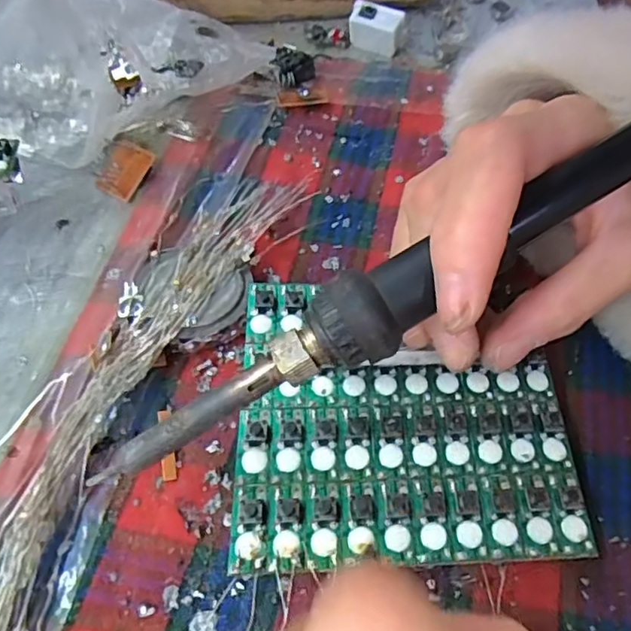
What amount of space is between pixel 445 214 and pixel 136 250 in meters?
0.129

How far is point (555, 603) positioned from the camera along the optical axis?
5.99 inches

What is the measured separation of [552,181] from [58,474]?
158 millimetres

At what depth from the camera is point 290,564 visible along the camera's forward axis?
0.148 metres

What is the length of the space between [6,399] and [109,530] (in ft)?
0.191

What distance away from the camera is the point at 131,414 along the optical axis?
0.186 meters

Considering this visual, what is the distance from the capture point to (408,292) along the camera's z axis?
0.139 m

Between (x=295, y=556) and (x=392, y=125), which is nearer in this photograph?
(x=295, y=556)

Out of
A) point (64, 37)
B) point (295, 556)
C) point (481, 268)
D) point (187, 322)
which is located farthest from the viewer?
point (64, 37)

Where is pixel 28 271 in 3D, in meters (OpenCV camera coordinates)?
(-0.103, -0.016, 0.223)

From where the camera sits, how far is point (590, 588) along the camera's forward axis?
0.153m

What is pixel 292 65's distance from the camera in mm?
267

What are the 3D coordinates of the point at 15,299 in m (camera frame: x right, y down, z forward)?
(-0.104, -0.006, 0.215)

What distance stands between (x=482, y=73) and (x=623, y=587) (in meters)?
0.167

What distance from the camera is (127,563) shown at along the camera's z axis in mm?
165

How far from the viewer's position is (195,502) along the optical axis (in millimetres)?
172

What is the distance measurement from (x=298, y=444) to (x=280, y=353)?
0.037m

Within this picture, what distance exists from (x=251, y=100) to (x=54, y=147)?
0.085 meters

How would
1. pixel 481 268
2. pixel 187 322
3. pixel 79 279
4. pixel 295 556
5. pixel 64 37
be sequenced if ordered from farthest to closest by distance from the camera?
pixel 64 37 > pixel 79 279 > pixel 187 322 > pixel 295 556 > pixel 481 268

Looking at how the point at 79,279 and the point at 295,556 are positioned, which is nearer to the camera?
the point at 295,556

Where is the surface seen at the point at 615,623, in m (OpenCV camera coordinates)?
(0.080, 0.082, 0.148)

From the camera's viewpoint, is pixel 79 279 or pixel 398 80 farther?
pixel 398 80

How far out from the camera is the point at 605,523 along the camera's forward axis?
162mm
